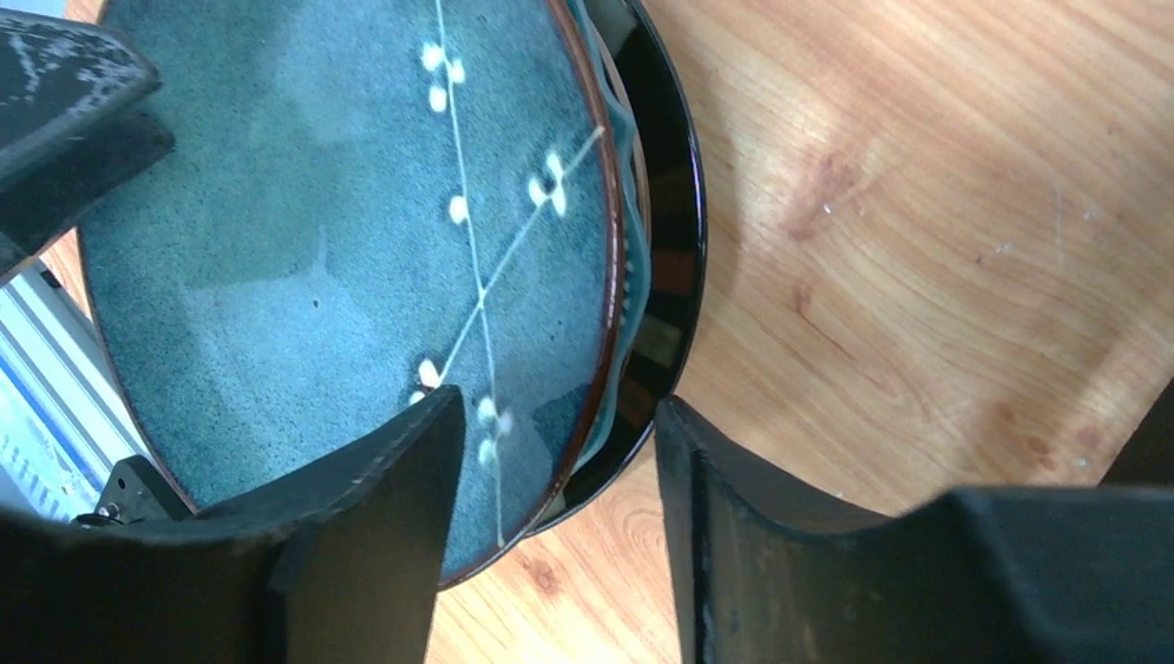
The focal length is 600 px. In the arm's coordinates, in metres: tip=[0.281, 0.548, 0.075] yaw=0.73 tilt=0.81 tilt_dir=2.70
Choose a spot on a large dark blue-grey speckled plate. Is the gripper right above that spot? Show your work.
Large dark blue-grey speckled plate: pixel (360, 255)
Spot straight below the gripper: (557, 400)
Error right in the image ≈ -0.071 m
Error up in the image ≈ 0.036 m
Image right, in the arm's axes = (cos(yaw), sin(yaw)) = (cos(0.73), sin(0.73)) = (0.745, 0.667)
Image up, in the arm's axes = (-sin(yaw), cos(yaw)) = (-0.667, 0.745)
Move = error right × image right + error up × image up = -0.071 × (0.745, 0.667) + 0.036 × (-0.667, 0.745) = (-0.077, -0.021) m
Goal = tip + move = (0.281, 0.548) + (-0.077, -0.021) = (0.204, 0.527) m
Length of the move = √((-0.077)² + (-0.021)²) = 0.080 m
Lined up (within 0.02 m)? 0.080 ≥ 0.02, so no
